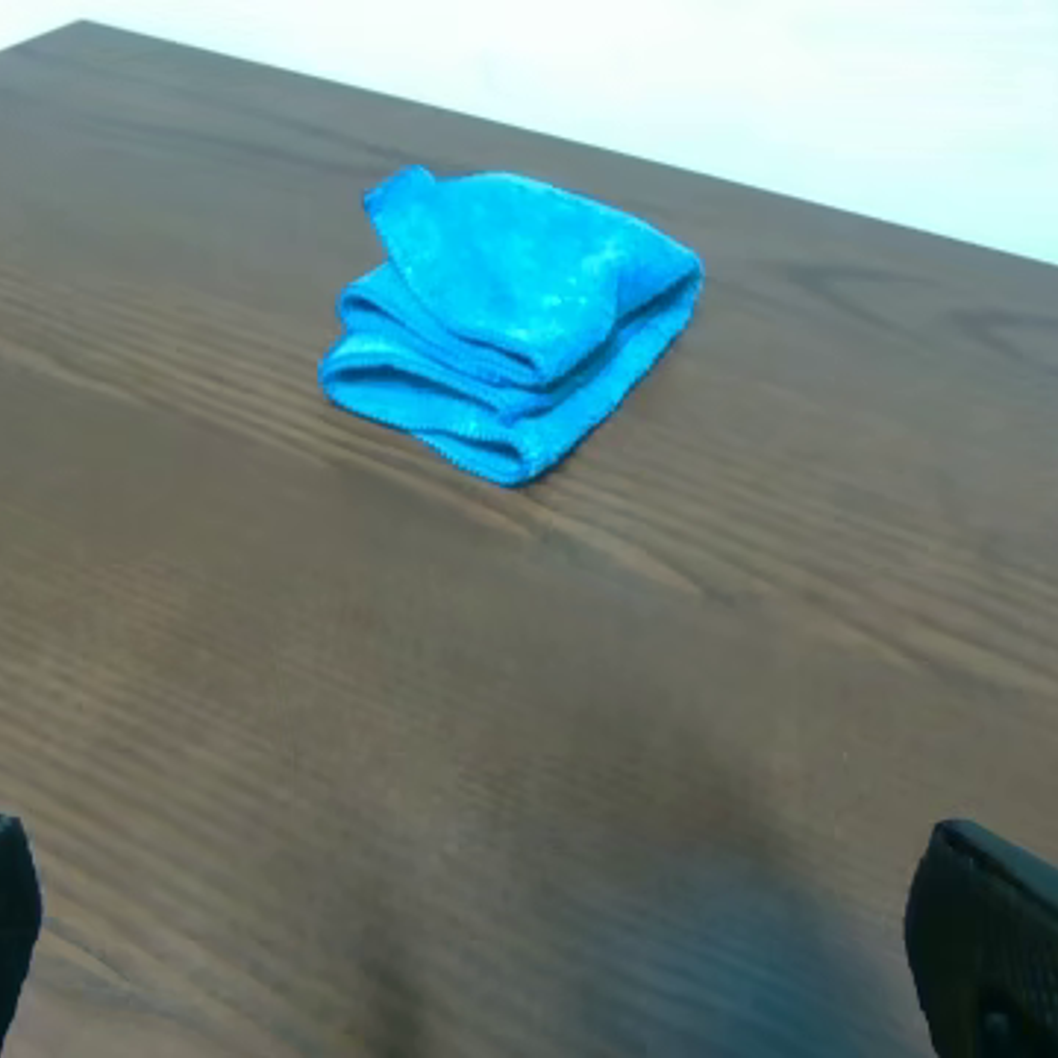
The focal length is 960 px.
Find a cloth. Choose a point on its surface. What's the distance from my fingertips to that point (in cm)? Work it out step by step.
Where the fingertips would meet: at (455, 869), depth ≈ 9.5 cm
Cloth: at (521, 310), depth ≈ 37.2 cm
Ahead = object depth - fingertip depth = 37.2 - 9.5 = 27.7 cm
Right of the fingertips ≈ 2.3 cm
Down from the fingertips ≈ -12.0 cm
Total distance = √(ahead² + right² + down²) = √(27.7² + 2.3² + (-12.0)²) = 30.3 cm
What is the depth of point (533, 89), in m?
0.592
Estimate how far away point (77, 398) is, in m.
0.369
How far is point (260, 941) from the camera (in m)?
0.227
